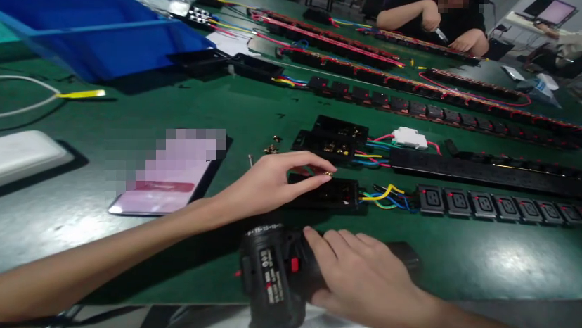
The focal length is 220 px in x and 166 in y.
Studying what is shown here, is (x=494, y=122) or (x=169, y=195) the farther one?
(x=494, y=122)

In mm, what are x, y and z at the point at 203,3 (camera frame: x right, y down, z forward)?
(-284, -690, 720)

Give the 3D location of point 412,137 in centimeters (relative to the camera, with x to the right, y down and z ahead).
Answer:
(26.2, -7.1, 42.5)

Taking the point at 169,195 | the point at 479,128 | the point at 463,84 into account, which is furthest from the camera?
the point at 463,84

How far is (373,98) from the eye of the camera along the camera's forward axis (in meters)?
0.494

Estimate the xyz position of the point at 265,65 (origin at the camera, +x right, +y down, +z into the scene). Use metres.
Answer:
(-0.065, -0.309, 0.522)

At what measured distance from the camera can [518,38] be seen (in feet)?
9.200

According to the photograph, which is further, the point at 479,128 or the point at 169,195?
the point at 479,128

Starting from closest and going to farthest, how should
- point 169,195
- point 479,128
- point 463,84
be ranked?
point 169,195 → point 479,128 → point 463,84

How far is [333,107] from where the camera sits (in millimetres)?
500

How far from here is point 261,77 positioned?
526 mm

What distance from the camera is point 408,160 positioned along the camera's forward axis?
0.375 m

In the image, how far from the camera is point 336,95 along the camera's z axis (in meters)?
0.507

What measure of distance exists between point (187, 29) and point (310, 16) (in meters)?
0.551

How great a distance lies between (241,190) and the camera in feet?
0.874

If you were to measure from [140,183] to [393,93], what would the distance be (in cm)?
59.6

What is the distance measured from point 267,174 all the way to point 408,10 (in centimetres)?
102.7

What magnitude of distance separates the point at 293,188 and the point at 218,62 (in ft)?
1.485

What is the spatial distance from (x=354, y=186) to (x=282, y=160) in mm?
139

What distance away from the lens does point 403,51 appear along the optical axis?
2.579 ft

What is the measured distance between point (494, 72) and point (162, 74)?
49.27 inches

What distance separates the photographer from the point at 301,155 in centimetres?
27.5
